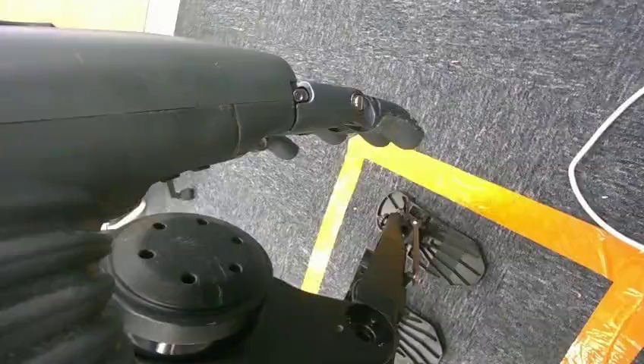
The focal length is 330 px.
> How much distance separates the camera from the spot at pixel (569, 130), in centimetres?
I'd say 55.8 centimetres.
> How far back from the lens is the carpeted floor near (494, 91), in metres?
Its depth is about 0.644 metres.
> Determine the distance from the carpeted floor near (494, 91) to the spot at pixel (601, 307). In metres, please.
Estimated: 0.413 metres.
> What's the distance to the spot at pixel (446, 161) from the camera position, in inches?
Around 27.8 inches.
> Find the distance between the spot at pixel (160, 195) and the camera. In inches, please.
I'd estimate 69.7 inches.
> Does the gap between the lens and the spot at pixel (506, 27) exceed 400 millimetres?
Yes
